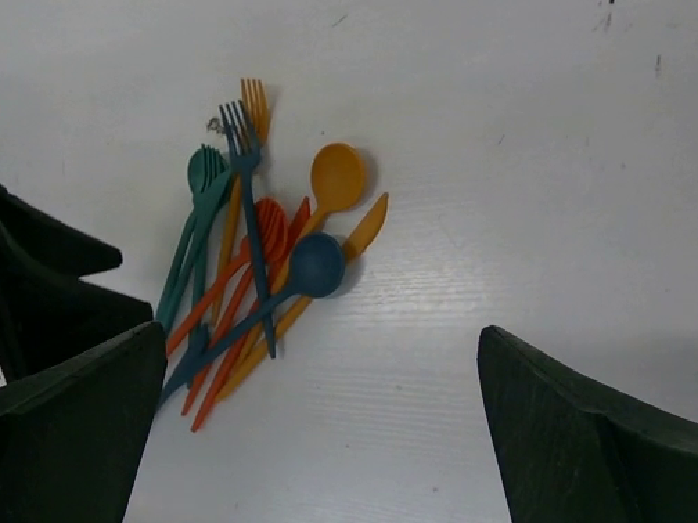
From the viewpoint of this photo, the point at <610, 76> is 0.297 metres away.
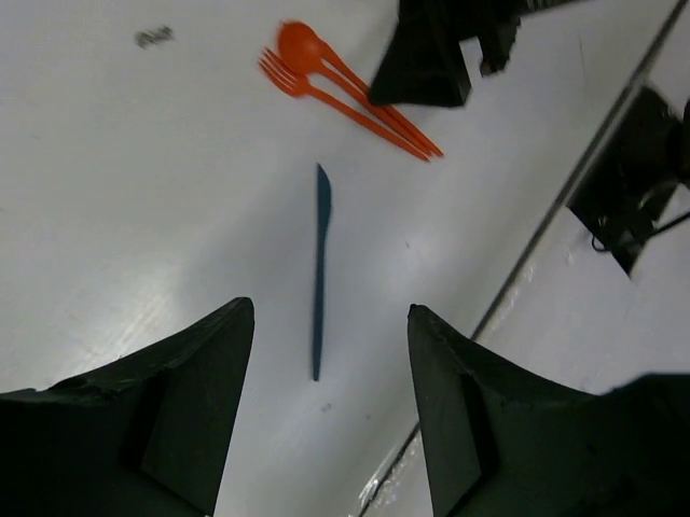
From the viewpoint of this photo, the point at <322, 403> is 0.368 metres away.
